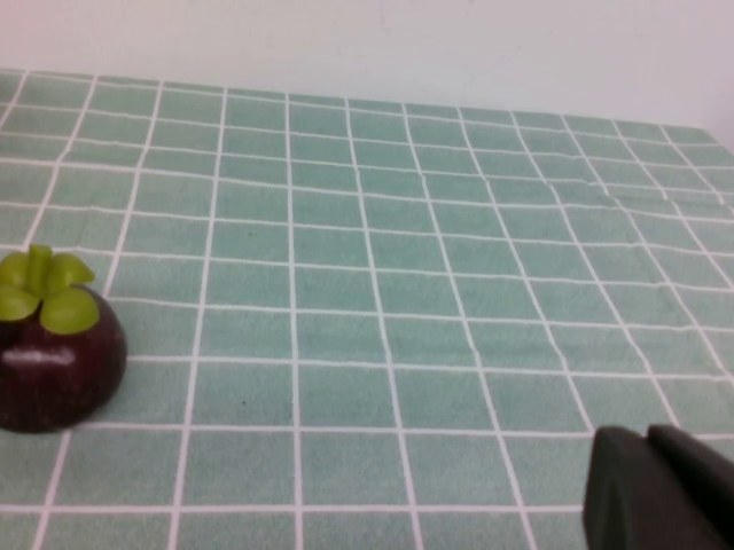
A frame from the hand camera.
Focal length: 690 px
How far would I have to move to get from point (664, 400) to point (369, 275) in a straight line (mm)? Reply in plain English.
The real-world distance between point (664, 400) and point (369, 275) is approximately 195 millimeters.
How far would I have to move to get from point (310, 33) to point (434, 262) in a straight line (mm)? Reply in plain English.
The real-world distance between point (310, 33) and point (434, 262) is approximately 263 millimeters.
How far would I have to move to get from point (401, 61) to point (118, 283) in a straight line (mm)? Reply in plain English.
The real-world distance between point (401, 61) and point (118, 283) is approximately 360 millimeters.
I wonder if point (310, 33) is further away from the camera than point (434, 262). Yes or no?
yes
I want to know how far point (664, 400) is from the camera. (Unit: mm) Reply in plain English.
The distance from the camera to point (664, 400) comes out to 414 millimeters.
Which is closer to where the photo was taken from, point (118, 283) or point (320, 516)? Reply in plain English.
Of point (118, 283) and point (320, 516), the one in front from the camera's view is point (320, 516).
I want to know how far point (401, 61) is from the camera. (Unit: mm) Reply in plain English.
From the lens, point (401, 61) is about 644 millimeters away.
